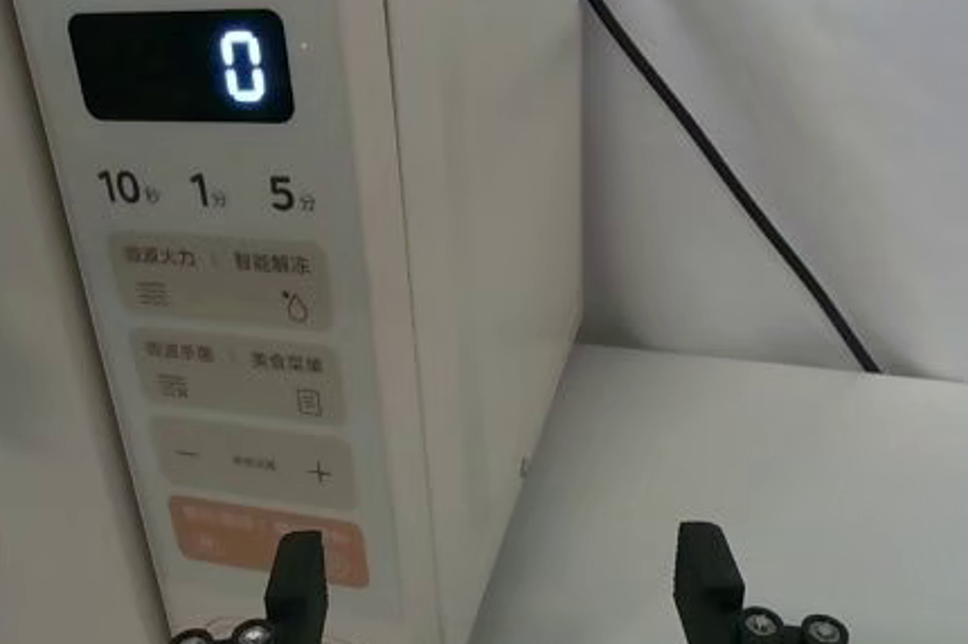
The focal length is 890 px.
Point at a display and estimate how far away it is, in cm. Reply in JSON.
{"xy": [151, 64], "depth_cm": 19.3}
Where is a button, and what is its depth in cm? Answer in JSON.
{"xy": [282, 467], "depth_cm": 23.1}
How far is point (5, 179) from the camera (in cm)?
21.9
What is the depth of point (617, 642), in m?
0.319
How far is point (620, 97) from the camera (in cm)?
46.5
